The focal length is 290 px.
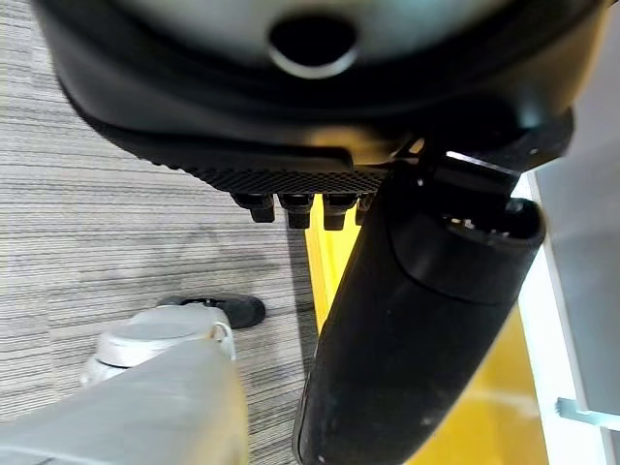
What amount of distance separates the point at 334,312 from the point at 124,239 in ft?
1.78

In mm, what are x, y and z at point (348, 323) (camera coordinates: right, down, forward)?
(8, 24, 90)

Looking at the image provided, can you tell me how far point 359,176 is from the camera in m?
0.09

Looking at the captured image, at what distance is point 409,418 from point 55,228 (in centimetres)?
60.4

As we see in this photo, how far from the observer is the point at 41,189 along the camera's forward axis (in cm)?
47.2

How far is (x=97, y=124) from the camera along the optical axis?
6.1 centimetres

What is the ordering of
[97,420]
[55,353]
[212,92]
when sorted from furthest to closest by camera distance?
[55,353], [97,420], [212,92]

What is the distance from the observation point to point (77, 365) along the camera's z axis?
464mm

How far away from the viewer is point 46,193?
474 mm

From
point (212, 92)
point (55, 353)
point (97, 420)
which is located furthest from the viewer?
point (55, 353)

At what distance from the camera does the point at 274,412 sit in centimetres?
58.6

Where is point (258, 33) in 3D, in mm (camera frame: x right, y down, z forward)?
(-10, -32, 45)

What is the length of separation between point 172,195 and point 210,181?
53.3 cm

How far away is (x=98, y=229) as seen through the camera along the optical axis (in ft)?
1.63

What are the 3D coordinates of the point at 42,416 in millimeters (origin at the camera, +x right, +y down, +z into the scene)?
(-102, 62, 105)

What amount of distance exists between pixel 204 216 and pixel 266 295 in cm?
20.2

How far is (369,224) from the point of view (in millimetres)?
85

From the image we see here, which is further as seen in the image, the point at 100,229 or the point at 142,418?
the point at 100,229

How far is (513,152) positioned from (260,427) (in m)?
0.65

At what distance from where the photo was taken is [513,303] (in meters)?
0.07

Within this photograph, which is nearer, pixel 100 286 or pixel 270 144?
pixel 270 144

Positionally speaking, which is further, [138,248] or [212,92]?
[138,248]

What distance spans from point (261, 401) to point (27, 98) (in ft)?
2.19
